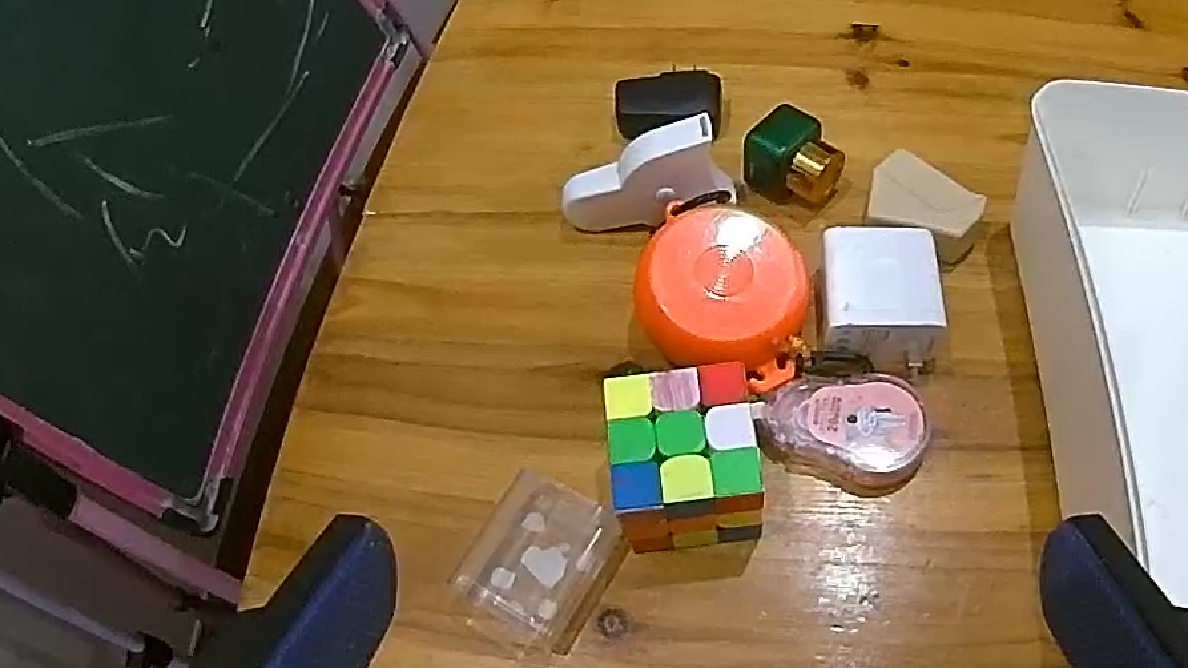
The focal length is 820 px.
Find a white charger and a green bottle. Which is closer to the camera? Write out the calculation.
White charger: at (882, 288), depth ≈ 35.8 cm
Green bottle: at (792, 155), depth ≈ 40.4 cm
Depths: 35.8 < 40.4
Answer: white charger
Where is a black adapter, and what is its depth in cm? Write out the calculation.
Position in the image: (665, 99)
Endpoints: (613, 106), (722, 103)
Size in the image = √((722 - 613)² + (106 - 103)²) = 109 px
Actual size ≈ 6.1 cm
Depth = focal length × actual size / size in the image = 820 × 6.1 / 109 = 45.9 cm
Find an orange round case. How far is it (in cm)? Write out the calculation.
Position in the image: (719, 288)
Endpoints: (634, 268), (808, 314)
Size in the image = √((808 - 634)² + (314 - 268)²) = 180 px
Actual size ≈ 7.7 cm
Depth = focal length × actual size / size in the image = 820 × 7.7 / 180 = 35.1 cm
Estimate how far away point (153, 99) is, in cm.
47.0
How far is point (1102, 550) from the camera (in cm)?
9.3
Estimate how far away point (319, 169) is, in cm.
62.7
